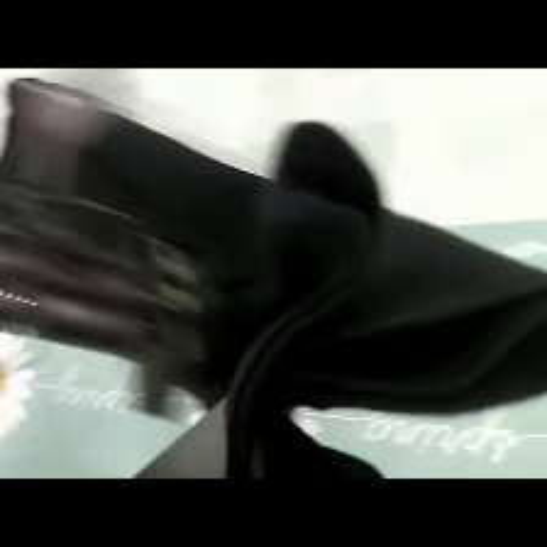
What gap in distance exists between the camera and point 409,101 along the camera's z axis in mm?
399

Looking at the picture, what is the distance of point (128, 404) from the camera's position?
515 mm

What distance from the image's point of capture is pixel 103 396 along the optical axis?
0.532 m

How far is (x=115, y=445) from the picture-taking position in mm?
519

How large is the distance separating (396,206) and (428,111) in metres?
0.069

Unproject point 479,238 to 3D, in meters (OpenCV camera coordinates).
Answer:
(0.160, -0.044, 0.370)

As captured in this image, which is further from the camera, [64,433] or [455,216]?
[64,433]

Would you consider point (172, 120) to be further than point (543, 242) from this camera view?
Yes

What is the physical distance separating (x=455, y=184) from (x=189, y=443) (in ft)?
0.997

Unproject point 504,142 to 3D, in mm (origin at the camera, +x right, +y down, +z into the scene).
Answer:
(174, -105, 367)

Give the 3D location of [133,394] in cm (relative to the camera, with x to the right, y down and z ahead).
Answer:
(-9.6, 8.3, 51.4)

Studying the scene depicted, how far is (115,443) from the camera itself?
519 millimetres

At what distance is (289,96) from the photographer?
0.446 m

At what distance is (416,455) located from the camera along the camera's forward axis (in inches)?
15.08

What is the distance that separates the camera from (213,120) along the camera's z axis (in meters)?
0.479

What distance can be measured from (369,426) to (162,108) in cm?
32.9

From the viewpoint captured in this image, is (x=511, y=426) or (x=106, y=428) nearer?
(x=511, y=426)

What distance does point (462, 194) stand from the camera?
0.378 meters

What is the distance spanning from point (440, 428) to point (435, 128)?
206mm

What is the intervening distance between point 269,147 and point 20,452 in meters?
0.401

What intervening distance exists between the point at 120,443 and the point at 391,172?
0.333 metres
